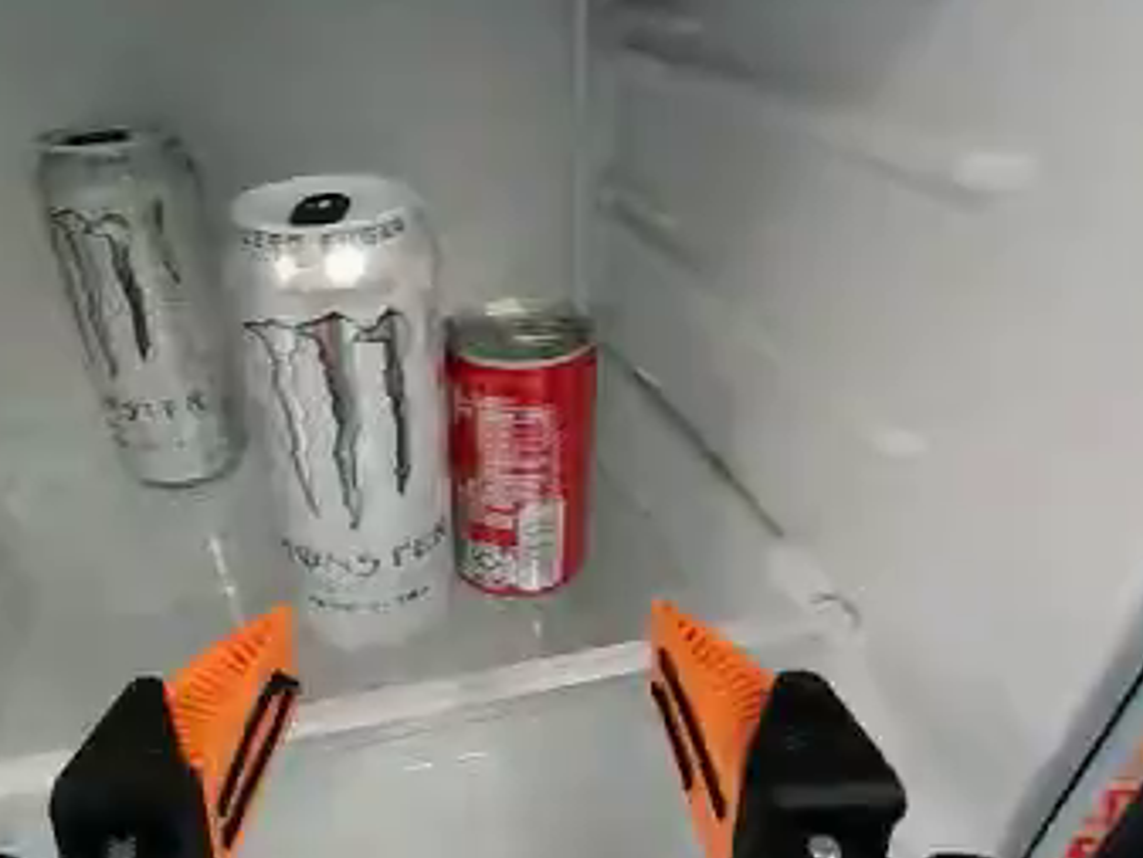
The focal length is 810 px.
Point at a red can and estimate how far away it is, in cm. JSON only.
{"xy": [520, 357], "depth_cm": 27.0}
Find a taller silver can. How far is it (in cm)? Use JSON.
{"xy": [334, 249], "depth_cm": 22.2}
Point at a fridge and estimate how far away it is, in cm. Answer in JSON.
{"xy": [981, 59], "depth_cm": 21.0}
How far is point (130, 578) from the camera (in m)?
0.511
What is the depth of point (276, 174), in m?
0.421
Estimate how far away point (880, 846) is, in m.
0.128
